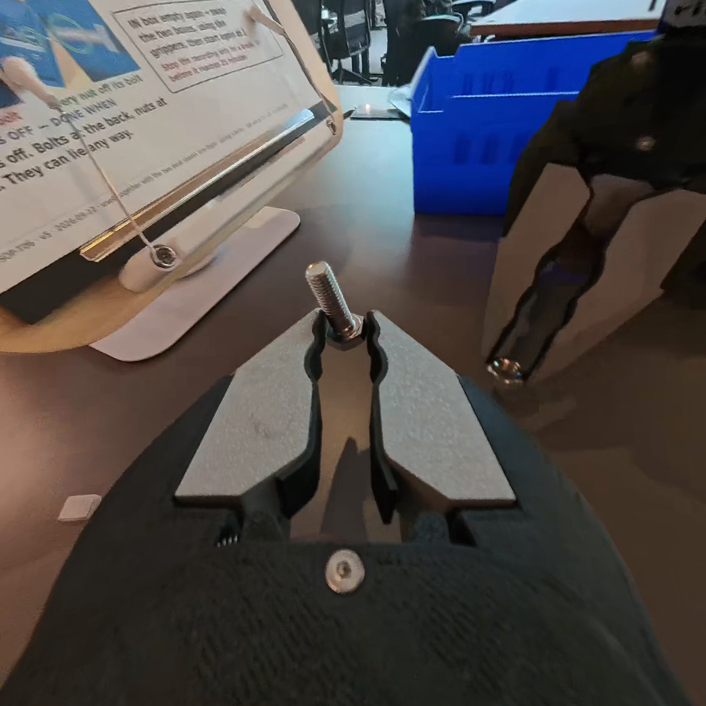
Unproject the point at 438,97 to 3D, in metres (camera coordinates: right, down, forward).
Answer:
(0.107, -0.324, 0.404)

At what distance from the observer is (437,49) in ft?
5.128

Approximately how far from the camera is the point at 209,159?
194 millimetres

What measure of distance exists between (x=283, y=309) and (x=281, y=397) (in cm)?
18.5

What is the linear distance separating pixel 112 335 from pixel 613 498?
337 mm

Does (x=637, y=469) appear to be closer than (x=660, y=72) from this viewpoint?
No

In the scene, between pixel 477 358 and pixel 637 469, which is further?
pixel 477 358

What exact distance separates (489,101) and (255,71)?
17.5 cm

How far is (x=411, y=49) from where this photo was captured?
1.596 metres

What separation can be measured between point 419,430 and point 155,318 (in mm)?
258

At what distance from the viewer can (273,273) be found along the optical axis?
29.4cm

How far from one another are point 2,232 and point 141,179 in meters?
0.065

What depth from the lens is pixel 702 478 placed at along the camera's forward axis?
16.4 cm

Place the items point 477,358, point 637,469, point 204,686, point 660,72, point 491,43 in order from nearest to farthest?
point 204,686 → point 660,72 → point 637,469 → point 477,358 → point 491,43

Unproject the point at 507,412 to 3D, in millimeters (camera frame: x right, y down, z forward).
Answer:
(89, 34, 193)

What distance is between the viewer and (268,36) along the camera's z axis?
0.798ft

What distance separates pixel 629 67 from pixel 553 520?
7.81 inches

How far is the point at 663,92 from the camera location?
138 mm

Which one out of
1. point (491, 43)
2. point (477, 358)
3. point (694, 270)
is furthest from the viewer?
point (491, 43)

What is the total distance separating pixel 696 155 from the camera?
133mm

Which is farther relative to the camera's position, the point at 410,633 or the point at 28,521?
the point at 28,521

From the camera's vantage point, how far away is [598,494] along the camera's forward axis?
163mm

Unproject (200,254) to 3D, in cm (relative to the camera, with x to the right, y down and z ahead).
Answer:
(-8.6, -5.6, 17.9)
